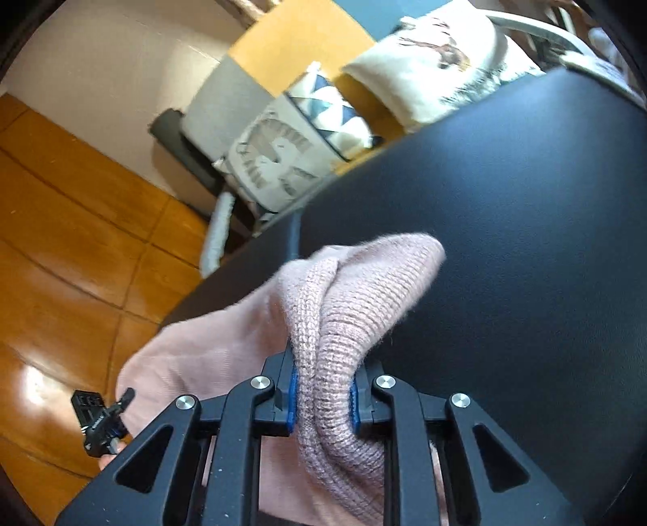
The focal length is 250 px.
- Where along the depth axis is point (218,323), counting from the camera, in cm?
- 16 cm, roughly.
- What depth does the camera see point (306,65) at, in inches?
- Around 23 in.
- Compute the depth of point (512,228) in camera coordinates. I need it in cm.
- Roughly 16 cm from the viewpoint.
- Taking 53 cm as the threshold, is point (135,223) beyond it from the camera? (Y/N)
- Y
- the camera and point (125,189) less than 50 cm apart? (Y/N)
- N
